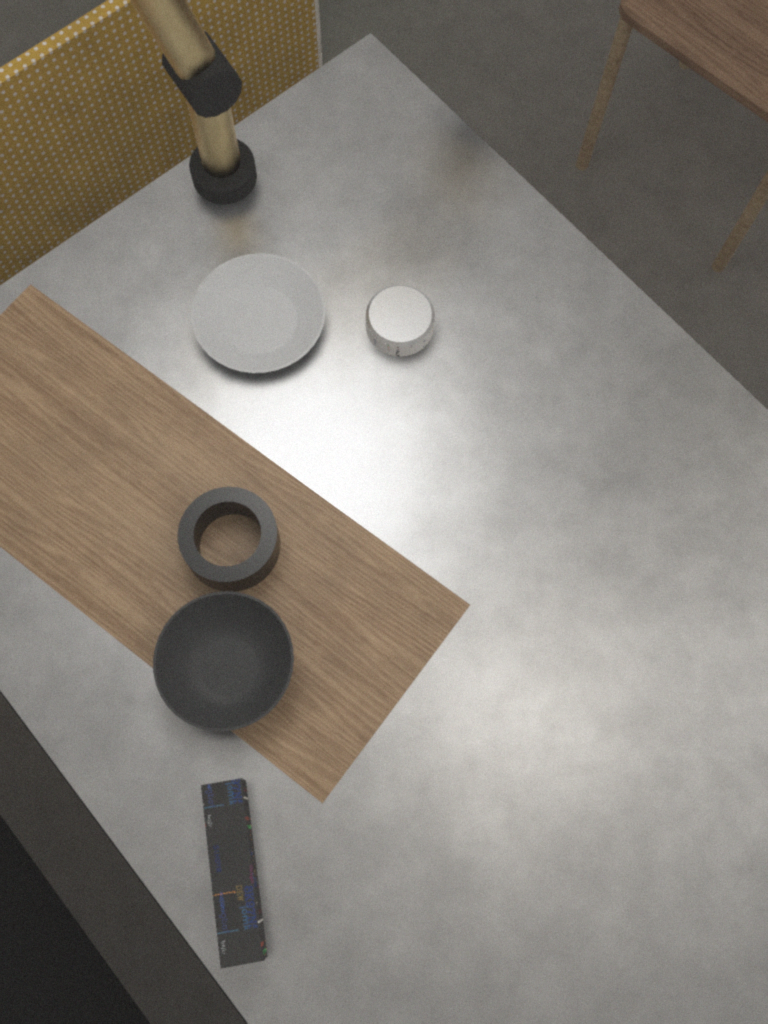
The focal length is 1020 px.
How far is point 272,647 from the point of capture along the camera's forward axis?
1.134 m

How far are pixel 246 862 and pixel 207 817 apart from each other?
6.1cm

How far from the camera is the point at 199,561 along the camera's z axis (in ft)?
3.703

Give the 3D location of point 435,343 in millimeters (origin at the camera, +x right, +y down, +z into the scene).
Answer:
(64, -210, 1270)

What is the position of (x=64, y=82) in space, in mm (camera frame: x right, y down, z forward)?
(-409, -549, 1300)

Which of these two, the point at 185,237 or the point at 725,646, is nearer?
the point at 725,646

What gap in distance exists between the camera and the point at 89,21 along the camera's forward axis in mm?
1264

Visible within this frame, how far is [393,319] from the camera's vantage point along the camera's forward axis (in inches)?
48.83

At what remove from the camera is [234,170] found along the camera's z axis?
129.7 cm

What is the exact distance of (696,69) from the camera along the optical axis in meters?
1.815

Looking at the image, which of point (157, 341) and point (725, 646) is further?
point (157, 341)

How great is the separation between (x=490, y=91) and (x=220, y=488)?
1.565m

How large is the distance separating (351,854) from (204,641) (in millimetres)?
283

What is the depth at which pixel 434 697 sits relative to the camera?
1134mm

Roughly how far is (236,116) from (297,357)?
57.3 centimetres

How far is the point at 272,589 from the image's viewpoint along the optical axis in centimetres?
116.9

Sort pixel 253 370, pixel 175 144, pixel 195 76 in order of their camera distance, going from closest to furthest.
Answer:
pixel 195 76 → pixel 253 370 → pixel 175 144

